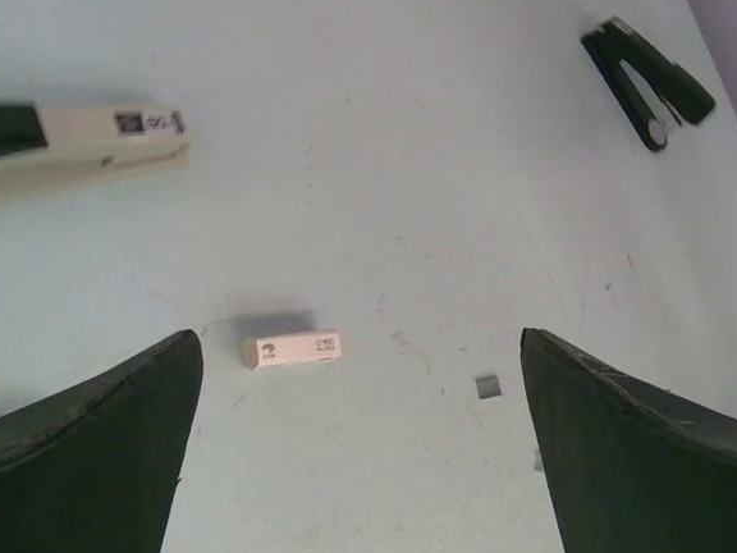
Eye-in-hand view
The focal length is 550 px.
shallower of pixel column 591, row 306 and pixel column 470, row 492 = pixel column 470, row 492
range to pixel column 234, row 268 (meters) = 0.356
depth of pixel column 393, row 472 (meters) = 0.370
greater camera distance (pixel column 549, row 104, pixel column 399, row 497) = pixel column 549, row 104
depth at pixel column 500, row 161 (meters) = 0.492
